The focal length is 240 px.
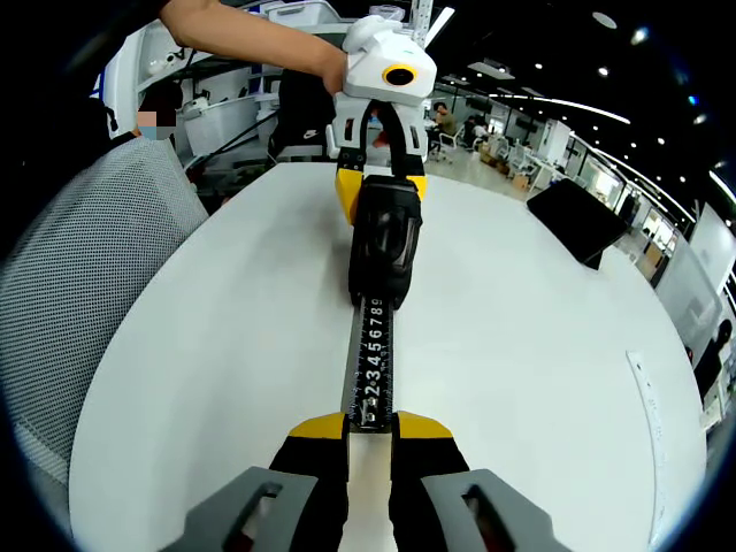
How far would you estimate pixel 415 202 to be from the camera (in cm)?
16.2

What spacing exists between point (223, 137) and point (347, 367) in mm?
1321

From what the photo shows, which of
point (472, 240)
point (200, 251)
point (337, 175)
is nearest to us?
point (337, 175)

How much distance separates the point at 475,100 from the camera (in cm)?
375.3

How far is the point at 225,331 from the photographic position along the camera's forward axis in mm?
157

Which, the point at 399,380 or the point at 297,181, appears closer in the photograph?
the point at 399,380

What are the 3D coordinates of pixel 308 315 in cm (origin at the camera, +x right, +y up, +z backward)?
(-4.6, -1.6, -17.8)

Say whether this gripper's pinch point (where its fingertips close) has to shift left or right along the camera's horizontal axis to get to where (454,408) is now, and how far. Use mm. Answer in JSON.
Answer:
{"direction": "right", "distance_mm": 49}

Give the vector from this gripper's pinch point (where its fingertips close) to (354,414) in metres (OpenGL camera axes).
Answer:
(-0.012, 0.000, 0.010)

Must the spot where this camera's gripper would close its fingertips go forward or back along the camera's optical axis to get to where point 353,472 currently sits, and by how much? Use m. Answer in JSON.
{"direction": "back", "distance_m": 0.021}

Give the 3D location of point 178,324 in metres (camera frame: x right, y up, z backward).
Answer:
(-0.156, -0.025, -0.153)

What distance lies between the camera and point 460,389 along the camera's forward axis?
5.70 inches

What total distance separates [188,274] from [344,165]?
0.613 ft

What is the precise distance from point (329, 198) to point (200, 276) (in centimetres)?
22.1

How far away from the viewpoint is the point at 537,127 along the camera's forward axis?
3.592 m

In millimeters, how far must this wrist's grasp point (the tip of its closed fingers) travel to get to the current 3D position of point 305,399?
43

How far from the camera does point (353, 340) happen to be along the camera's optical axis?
16.9 cm

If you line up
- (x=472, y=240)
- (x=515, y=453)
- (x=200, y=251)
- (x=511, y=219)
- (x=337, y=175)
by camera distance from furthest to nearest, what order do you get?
(x=511, y=219), (x=472, y=240), (x=200, y=251), (x=337, y=175), (x=515, y=453)

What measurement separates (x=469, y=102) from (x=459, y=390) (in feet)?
20.132

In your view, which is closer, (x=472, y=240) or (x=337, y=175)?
(x=337, y=175)

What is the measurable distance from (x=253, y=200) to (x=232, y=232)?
0.320ft

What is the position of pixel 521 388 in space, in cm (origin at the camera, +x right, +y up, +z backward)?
(11.2, -6.9, -14.6)

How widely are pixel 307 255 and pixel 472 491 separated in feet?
0.750

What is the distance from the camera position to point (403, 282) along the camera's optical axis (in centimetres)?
17.1

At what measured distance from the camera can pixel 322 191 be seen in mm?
362

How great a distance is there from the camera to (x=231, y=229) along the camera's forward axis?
263 millimetres
